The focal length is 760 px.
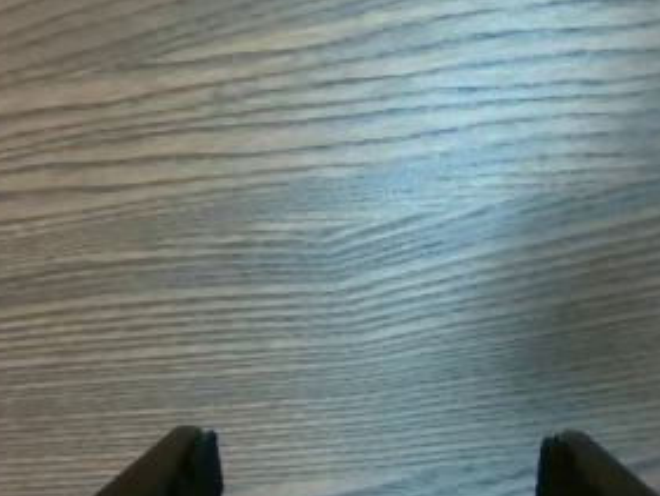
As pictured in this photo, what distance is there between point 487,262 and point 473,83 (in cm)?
6.2

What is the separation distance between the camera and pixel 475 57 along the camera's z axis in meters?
0.256

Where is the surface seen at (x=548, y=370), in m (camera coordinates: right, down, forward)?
(0.075, 0.042, 0.261)

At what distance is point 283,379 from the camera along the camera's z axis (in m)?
0.286

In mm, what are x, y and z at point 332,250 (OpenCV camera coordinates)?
(1, 0, 276)

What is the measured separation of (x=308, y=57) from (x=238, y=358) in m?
0.114

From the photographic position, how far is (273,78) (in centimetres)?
27.5

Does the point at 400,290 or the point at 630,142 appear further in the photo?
the point at 400,290

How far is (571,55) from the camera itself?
0.248 meters

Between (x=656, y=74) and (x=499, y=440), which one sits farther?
(x=499, y=440)

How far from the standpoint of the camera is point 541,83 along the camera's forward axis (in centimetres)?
25.2

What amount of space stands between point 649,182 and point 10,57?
0.799 ft

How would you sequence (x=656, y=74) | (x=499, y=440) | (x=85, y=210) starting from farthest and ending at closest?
(x=85, y=210) → (x=499, y=440) → (x=656, y=74)

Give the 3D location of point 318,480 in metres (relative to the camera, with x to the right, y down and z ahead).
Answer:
(-0.004, 0.085, 0.287)

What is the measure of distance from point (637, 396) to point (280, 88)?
0.537 ft

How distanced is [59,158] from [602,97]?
203mm

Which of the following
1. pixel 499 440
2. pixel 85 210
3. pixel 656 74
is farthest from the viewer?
pixel 85 210

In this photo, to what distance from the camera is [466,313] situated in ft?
0.874

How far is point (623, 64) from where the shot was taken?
0.801 feet

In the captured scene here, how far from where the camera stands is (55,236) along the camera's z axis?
0.997 ft

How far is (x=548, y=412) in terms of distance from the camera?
10.35 inches
